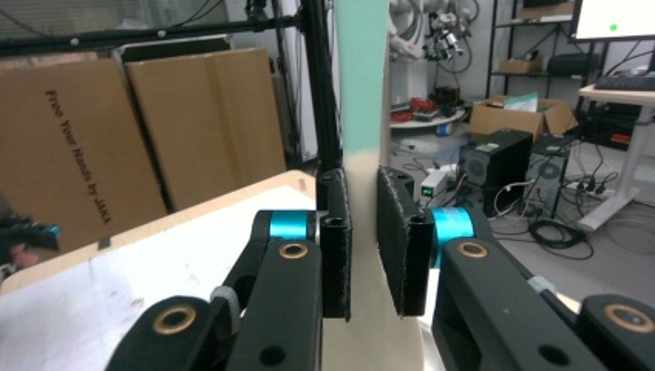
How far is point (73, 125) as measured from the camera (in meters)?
1.628

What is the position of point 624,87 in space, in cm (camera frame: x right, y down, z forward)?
(105.5, -34.6, 118.2)

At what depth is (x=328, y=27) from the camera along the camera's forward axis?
1.350 m

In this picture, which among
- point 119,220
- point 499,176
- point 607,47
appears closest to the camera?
point 499,176

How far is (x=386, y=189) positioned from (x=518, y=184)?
1.702 m

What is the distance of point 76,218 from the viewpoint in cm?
174.7

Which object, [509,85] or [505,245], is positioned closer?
[505,245]

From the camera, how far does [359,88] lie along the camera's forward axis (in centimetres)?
8.8

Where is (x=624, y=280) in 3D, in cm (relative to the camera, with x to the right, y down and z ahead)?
(111.0, 35.6, 124.3)

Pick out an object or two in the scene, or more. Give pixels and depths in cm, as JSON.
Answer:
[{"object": "spatula", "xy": [363, 93], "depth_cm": 8.9}]

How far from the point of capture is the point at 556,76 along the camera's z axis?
2541 millimetres

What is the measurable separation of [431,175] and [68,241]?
208.0 cm

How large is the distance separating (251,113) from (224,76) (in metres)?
0.262

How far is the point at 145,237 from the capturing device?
0.639 meters

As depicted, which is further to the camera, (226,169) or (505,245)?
(226,169)

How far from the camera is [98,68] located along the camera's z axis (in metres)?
1.621

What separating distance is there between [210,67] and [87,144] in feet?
2.432

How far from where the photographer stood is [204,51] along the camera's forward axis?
2.025 meters
